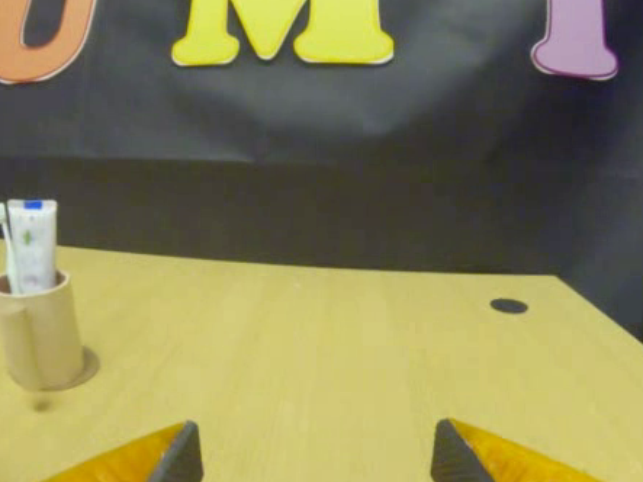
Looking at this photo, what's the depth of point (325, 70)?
Approx. 652 mm.
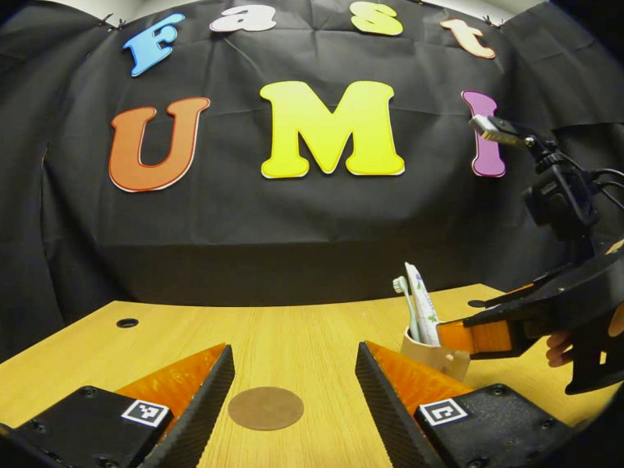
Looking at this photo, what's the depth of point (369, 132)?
Approx. 591 mm.
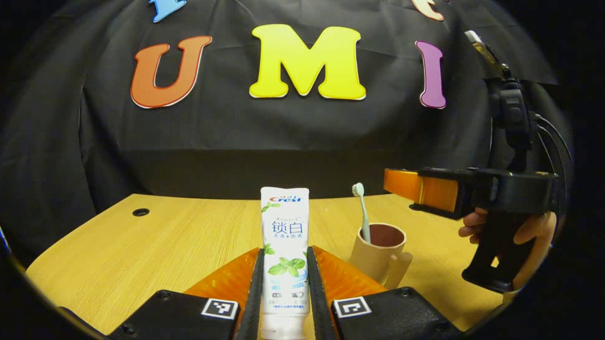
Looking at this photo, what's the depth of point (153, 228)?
Approx. 343 mm.
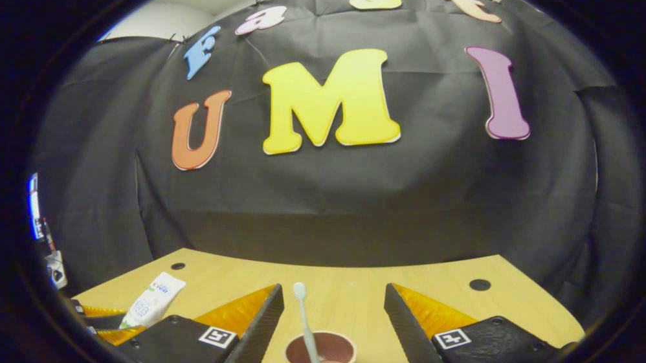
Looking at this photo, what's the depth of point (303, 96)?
Approx. 524 mm.
